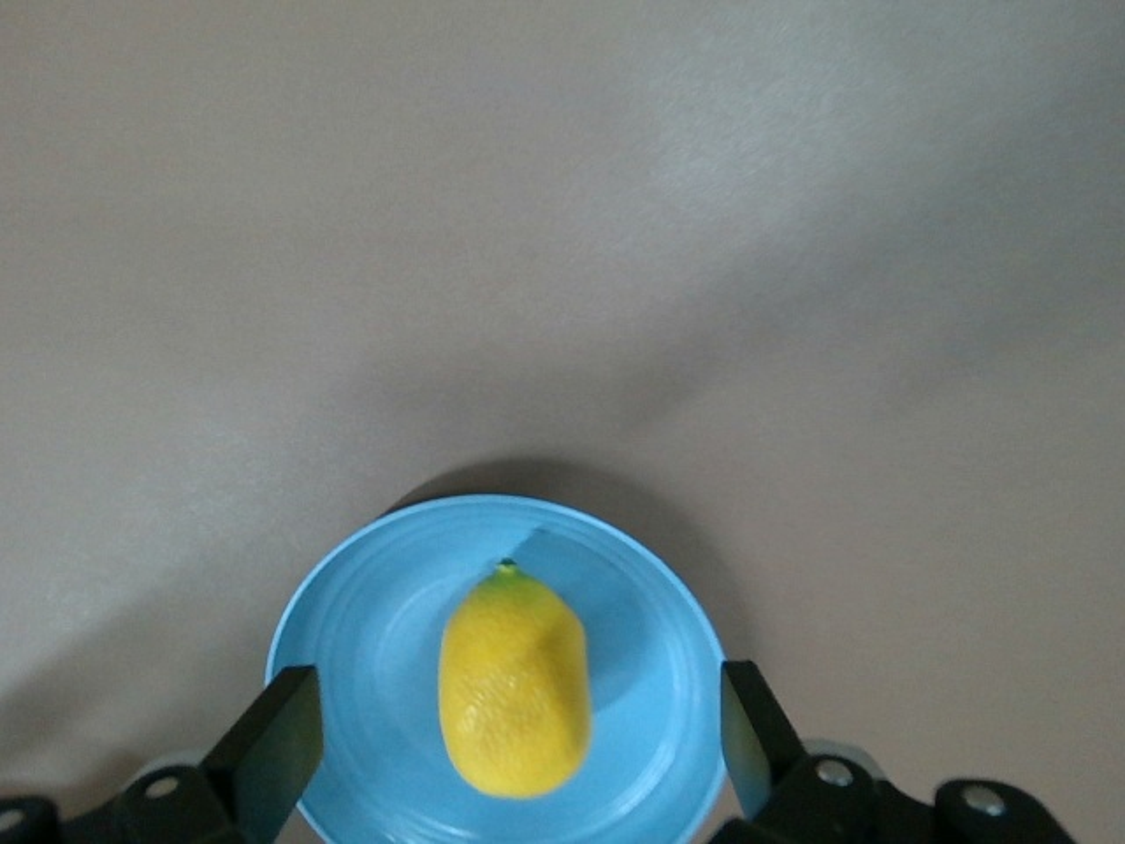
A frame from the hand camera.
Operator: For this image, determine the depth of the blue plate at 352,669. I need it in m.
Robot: 0.299
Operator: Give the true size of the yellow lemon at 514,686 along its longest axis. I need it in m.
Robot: 0.086
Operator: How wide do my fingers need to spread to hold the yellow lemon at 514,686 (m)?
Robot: 0.056
